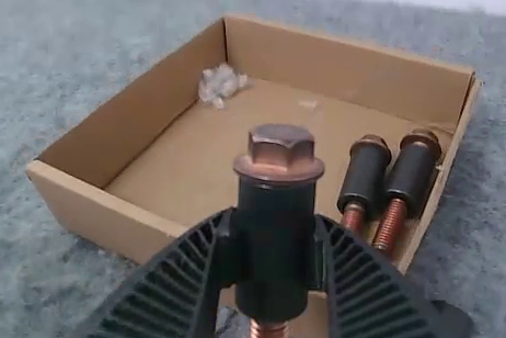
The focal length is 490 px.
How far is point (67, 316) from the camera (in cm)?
21.7
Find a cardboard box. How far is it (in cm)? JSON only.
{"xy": [141, 171], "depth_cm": 27.9}
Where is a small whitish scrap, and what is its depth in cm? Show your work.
Location: (219, 83)
Edge pixels: (202, 100), (233, 70)
Size in the image = sqrt((233 - 202)^2 + (100 - 70)^2) = 43 px
True size: about 2.8 cm
Depth = focal length * true size / size in the image = 490 * 2.8 / 43 = 31.9 cm
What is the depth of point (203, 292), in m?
0.095
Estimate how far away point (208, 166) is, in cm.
28.2
